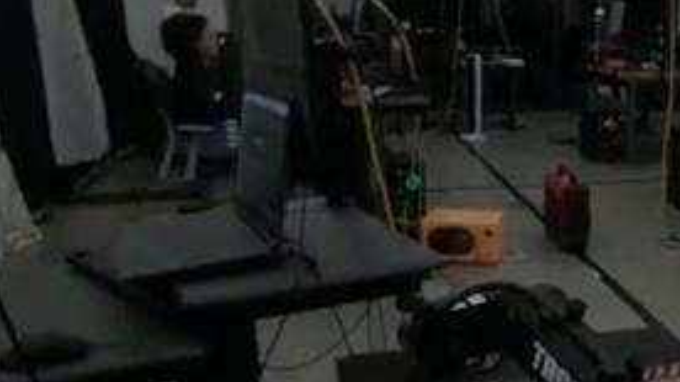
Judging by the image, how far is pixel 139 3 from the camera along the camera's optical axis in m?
6.625

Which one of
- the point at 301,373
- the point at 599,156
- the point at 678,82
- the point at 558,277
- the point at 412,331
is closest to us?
the point at 412,331

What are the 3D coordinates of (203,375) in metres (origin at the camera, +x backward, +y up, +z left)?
(-1.301, -0.294, 0.214)

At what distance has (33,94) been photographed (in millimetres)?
6032

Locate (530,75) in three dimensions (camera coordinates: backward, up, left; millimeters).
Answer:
(-6397, 924, -1523)

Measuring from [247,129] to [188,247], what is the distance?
0.823 feet

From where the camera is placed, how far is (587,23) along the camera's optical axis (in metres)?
6.216

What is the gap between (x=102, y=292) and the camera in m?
1.542

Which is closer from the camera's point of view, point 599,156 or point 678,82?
point 678,82

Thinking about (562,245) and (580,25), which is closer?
(562,245)

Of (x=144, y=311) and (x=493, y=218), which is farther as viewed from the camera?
(x=493, y=218)

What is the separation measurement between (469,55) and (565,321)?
19.639 ft

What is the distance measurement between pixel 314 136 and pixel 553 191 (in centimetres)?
340.0

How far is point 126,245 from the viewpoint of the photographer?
1.510 meters

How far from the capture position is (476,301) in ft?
1.773

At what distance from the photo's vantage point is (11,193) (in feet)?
16.907

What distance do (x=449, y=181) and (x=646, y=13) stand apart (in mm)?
2017

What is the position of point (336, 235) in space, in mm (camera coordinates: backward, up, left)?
(-1549, -85, 4)

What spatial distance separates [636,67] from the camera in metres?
5.871

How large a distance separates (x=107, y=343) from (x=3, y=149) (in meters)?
4.745

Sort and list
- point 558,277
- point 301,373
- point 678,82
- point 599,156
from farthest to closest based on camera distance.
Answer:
point 599,156, point 678,82, point 558,277, point 301,373

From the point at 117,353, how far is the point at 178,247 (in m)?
0.246

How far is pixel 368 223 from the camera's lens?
1619 mm
